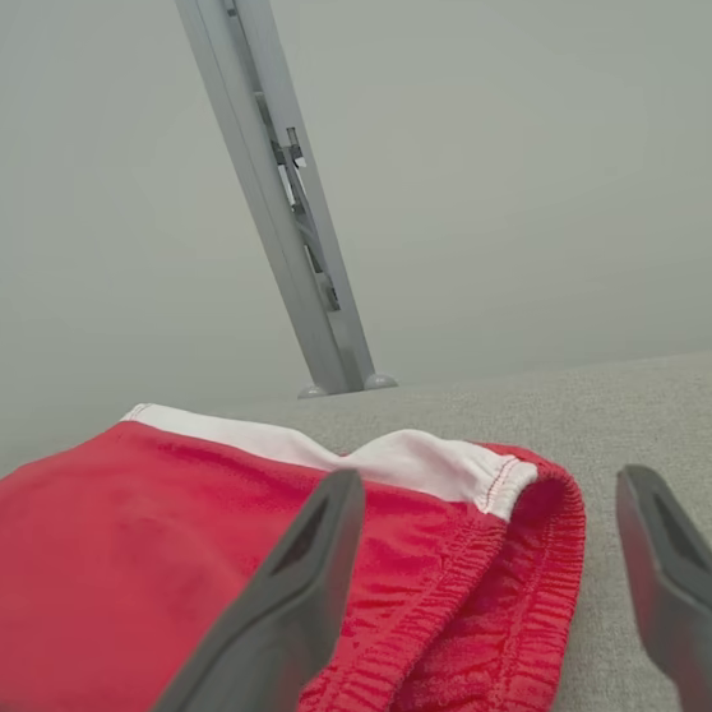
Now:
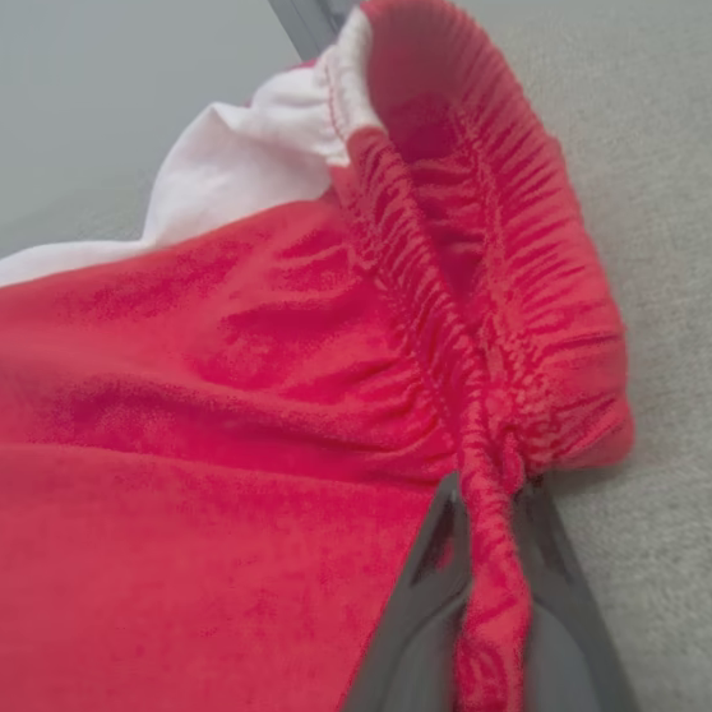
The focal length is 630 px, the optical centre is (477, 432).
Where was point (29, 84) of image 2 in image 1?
[61, 313]
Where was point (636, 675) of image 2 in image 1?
out of view
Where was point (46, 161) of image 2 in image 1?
[50, 370]
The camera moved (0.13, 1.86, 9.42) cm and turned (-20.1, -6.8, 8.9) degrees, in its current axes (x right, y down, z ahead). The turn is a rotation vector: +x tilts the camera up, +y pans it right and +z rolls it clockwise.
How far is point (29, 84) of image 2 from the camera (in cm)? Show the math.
Match in image 1: (61, 313)
Lens distortion: too large to triangulate
Depth ≈ 56.6 cm
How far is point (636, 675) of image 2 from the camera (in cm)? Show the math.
Match in image 1: out of view, so can't triangulate
Depth ≈ 8.2 cm
